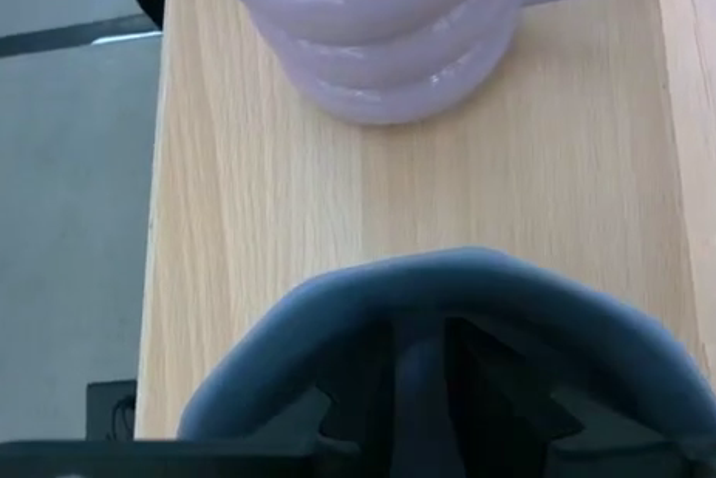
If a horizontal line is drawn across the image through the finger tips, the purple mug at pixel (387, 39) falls above it.
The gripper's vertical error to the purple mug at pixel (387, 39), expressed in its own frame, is 6.4 centimeters up.
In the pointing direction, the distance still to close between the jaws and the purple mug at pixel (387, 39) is 5.1 centimeters.
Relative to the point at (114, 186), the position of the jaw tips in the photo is lower.
